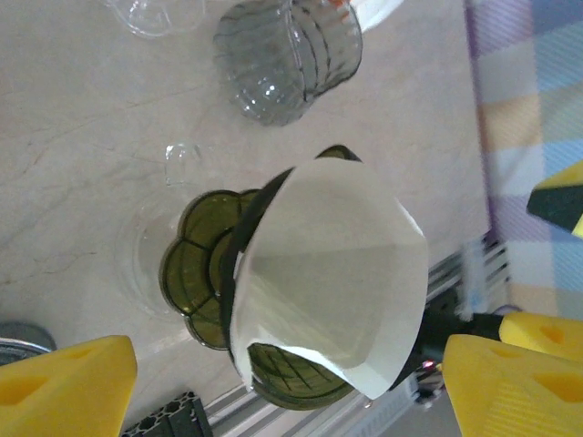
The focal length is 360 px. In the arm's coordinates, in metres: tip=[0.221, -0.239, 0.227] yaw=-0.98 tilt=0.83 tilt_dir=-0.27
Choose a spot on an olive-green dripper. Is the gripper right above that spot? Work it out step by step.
Olive-green dripper: pixel (196, 272)
Where the gripper would land: (226, 331)
Error right in the picture ≈ 0.026 m (measured in the arm's xy plane; from this camera angle, the point appears left of the landing spot)
Error up in the picture ≈ 0.012 m
Picture right, in the arm's axes = (cos(yaw), sin(yaw)) = (cos(-0.98), sin(-0.98)) = (0.557, -0.830)
Picture up, in the arm's axes = (-sin(yaw), cos(yaw)) = (0.830, 0.557)
Move = error right × picture right + error up × picture up = 0.026 × (0.557, -0.830) + 0.012 × (0.830, 0.557) = (0.024, -0.015) m
Goal = tip + move = (0.221, -0.239) + (0.024, -0.015) = (0.245, -0.254) m
Distance to move = √(0.024² + (-0.015)²) = 0.028 m
Lined up (within 0.02 m)? 0.028 ≥ 0.02, so no
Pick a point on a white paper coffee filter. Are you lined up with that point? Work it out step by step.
White paper coffee filter: pixel (337, 264)
Where the gripper would land: (226, 331)
Error right in the picture ≈ 0.082 m
Error up in the picture ≈ 0.016 m
Picture right, in the arm's axes = (cos(yaw), sin(yaw)) = (cos(-0.98), sin(-0.98)) = (0.557, -0.830)
Picture up, in the arm's axes = (-sin(yaw), cos(yaw)) = (0.830, 0.557)
Move = error right × picture right + error up × picture up = 0.082 × (0.557, -0.830) + 0.016 × (0.830, 0.557) = (0.059, -0.059) m
Goal = tip + move = (0.221, -0.239) + (0.059, -0.059) = (0.280, -0.298) m
Distance to move = √(0.059² + (-0.059)²) = 0.083 m
Lined up (within 0.02 m)? 0.083 ≥ 0.02, so no
